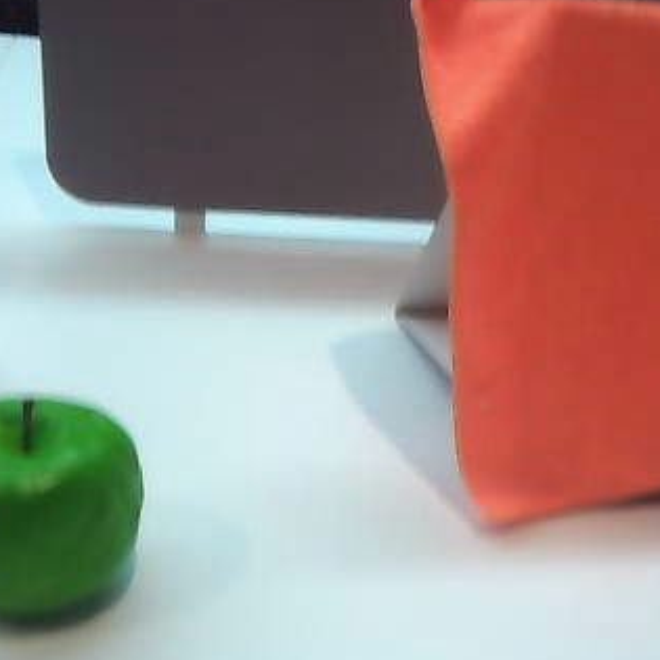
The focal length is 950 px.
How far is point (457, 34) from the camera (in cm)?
41.5
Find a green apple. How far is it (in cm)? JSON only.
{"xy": [26, 493], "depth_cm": 32.0}
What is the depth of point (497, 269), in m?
0.417
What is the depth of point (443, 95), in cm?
40.7
